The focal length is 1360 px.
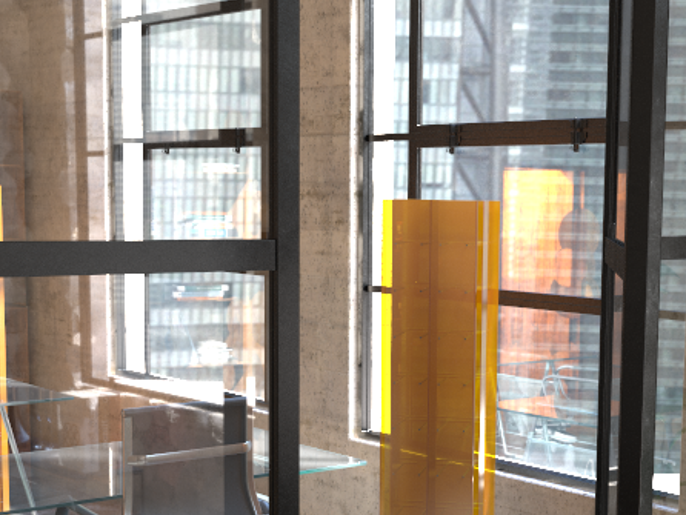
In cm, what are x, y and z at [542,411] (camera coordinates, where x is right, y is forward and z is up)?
(73, 495, -56)

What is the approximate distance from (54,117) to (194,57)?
0.25 m

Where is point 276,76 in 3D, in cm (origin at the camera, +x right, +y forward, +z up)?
(-11, 226, 29)

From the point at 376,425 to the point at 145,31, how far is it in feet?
12.5

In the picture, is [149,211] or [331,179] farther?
[331,179]

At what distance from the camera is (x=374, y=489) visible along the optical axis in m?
5.65

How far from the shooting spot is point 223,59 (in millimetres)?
2215

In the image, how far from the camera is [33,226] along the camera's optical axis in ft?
6.68

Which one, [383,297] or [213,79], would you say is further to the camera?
[383,297]

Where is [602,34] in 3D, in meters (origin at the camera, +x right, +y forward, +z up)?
(0.89, 4.69, 0.77)

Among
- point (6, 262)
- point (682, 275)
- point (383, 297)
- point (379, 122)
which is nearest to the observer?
point (6, 262)

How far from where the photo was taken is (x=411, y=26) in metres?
5.50

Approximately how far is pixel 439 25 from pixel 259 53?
3.22m

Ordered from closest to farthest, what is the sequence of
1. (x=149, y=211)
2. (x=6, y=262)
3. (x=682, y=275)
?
(x=6, y=262), (x=149, y=211), (x=682, y=275)

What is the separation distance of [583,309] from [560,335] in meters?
0.16

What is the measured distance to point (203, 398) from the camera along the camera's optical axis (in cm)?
221

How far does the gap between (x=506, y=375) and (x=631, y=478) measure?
311cm

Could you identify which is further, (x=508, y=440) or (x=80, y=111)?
(x=508, y=440)

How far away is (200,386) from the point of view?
7.25 ft

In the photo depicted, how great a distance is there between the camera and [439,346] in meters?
4.02

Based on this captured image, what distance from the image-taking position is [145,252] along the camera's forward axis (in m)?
2.13

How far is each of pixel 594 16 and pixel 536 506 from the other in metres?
1.75

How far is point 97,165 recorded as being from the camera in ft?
6.87
